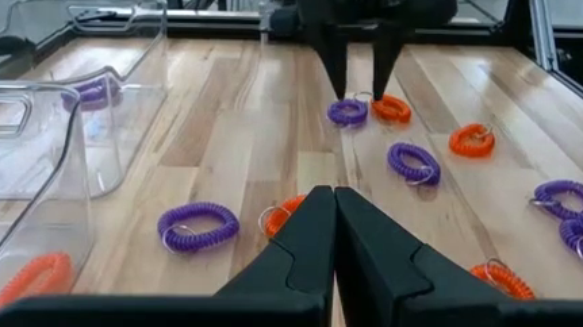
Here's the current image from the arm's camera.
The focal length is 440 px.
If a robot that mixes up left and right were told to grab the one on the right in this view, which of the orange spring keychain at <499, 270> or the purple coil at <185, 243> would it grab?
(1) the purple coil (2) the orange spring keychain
1
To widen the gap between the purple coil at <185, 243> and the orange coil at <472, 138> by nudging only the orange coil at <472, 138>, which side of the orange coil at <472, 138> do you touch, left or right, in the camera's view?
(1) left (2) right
1
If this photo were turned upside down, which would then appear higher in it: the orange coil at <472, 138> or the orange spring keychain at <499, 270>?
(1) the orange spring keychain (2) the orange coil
1
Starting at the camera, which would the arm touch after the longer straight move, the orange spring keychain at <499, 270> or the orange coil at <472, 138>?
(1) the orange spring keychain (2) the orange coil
2
